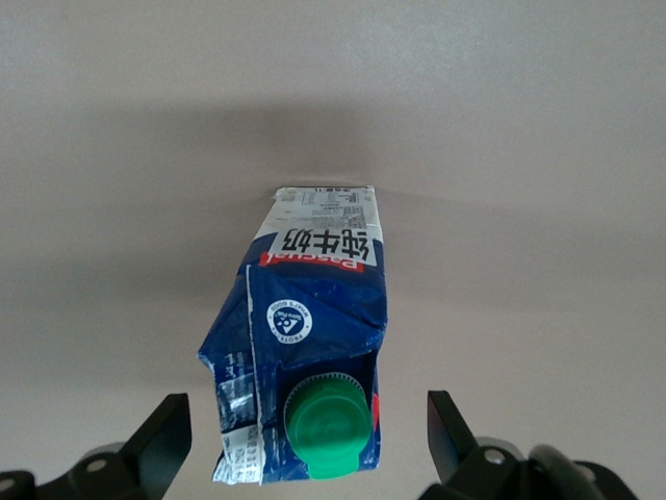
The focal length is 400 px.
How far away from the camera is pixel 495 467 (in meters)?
0.100

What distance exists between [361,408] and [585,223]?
26.9 centimetres

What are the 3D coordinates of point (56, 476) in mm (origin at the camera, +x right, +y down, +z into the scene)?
(-309, 249, 443)

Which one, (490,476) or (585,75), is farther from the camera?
(585,75)

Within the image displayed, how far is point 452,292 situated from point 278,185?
170 millimetres

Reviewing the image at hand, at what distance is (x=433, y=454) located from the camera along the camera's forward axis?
0.464 feet

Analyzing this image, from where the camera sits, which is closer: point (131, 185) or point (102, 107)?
point (102, 107)

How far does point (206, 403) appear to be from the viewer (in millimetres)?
397

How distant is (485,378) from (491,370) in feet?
0.035

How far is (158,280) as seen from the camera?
13.63 inches

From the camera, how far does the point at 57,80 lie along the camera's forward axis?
0.940 feet

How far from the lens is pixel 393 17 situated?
26.6 cm

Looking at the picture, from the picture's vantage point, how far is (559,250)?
326mm

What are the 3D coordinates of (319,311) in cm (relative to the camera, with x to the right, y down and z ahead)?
(-0.6, 2.3, 15.1)

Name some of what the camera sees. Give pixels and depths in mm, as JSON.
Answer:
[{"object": "milk", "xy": [307, 354], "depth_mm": 141}]

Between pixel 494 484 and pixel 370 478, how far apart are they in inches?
15.33

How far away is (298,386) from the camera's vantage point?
0.465ft

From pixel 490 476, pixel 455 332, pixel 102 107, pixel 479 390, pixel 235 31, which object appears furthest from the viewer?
pixel 479 390
